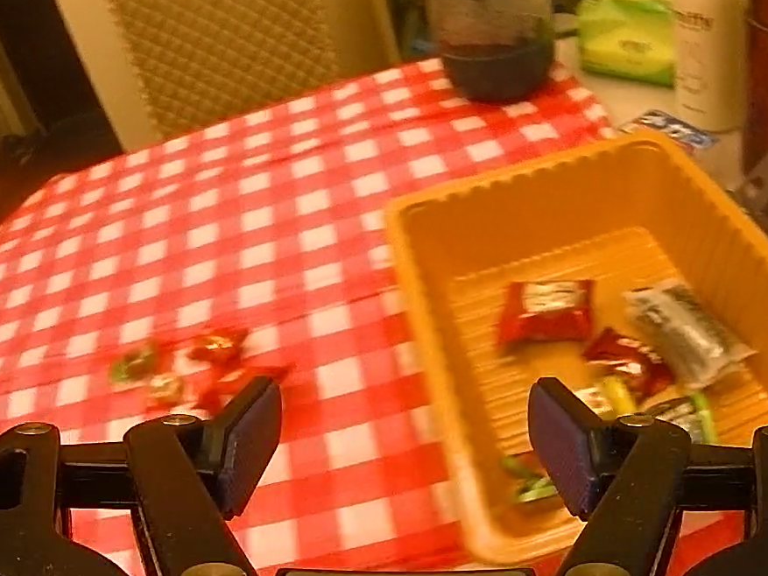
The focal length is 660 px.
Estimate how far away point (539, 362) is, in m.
0.397
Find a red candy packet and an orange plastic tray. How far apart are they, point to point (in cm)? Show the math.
Red candy packet: pixel (539, 309), depth ≈ 39.3 cm
Orange plastic tray: pixel (623, 214), depth ≈ 46.7 cm
Offset in the image plane ≈ 9.9 cm
Depth offset = 46.7 - 39.3 = 7.4 cm
Total distance = √(offset in the image plane² + depth offset²) = √(9.9² + 7.4²) = 12.4 cm
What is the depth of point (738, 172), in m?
0.496
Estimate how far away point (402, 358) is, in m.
0.426
